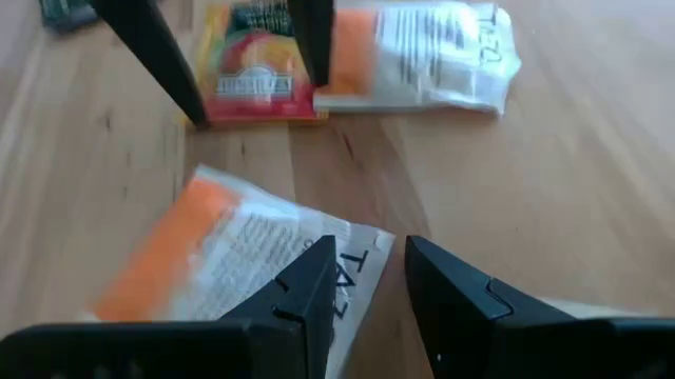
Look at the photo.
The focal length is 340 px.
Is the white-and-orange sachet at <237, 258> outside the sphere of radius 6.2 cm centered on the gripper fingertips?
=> no
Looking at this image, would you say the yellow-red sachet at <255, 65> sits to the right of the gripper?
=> no
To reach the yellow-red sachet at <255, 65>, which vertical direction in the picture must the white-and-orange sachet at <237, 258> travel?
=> up
